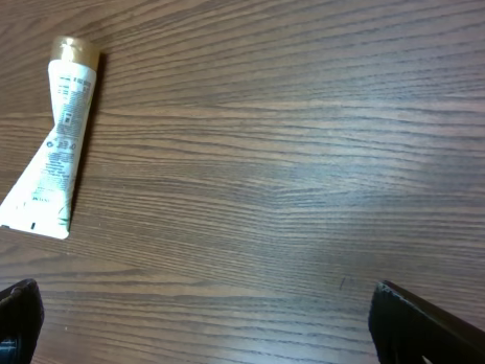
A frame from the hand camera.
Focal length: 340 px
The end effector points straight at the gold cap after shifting 0.131 metres to the left and 0.044 metres up.
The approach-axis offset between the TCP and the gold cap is 0.282 metres.
